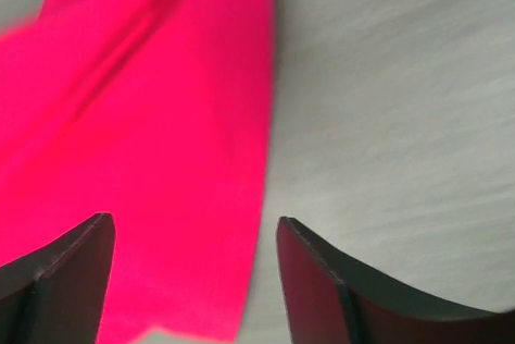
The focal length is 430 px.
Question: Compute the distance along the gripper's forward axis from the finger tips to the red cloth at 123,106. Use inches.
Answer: 5 in

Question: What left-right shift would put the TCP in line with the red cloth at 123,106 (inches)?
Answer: 2 in to the left

